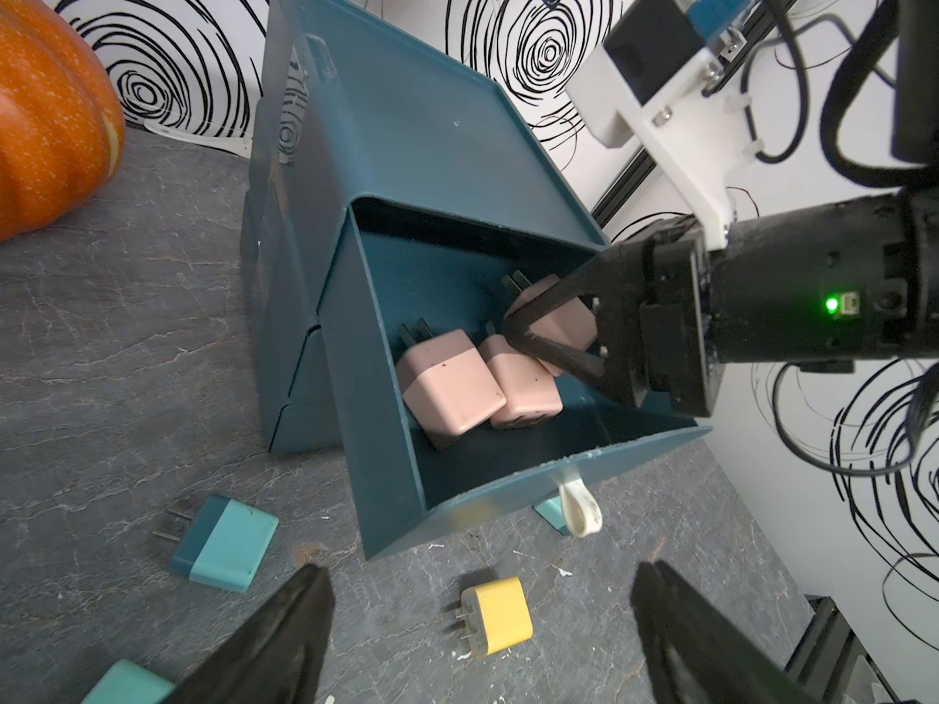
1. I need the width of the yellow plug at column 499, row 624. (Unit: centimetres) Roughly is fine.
~5 centimetres
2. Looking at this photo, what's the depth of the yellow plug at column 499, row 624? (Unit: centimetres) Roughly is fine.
~29 centimetres
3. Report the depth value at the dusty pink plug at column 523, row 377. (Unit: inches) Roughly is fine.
~9 inches
